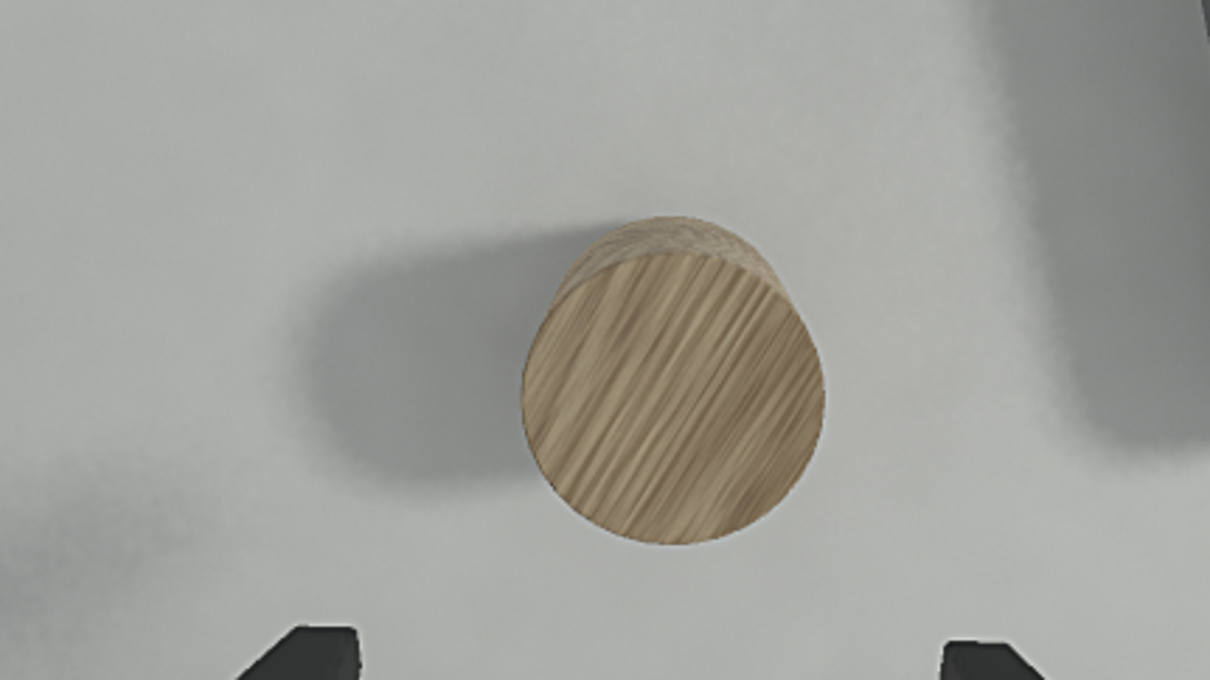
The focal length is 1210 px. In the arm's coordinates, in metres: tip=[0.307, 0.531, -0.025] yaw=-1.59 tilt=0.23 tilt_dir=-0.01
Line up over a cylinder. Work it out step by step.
Cylinder: at (672, 383)
Spot straight below the gripper: (654, 458)
Gap right in the image ≈ 0.003 m
Gap up in the image ≈ 0.013 m
Image right, in the arm's axes = (cos(yaw), sin(yaw)) = (cos(-1.59), sin(-1.59)) = (-0.019, -1.000)
Image up, in the arm's axes = (-sin(yaw), cos(yaw)) = (1.000, -0.019)
Move = gap right × image right + gap up × image up = 0.003 × (-0.019, -1.000) + 0.013 × (1.000, -0.019) = (0.013, -0.003) m
Target = tip + move = (0.307, 0.531) + (0.013, -0.003) = (0.320, 0.528) m
Length of the move = √(0.013² + (-0.003)²) = 0.013 m
Already lined up (within 0.02 m)? 0.013 < 0.02, so yes
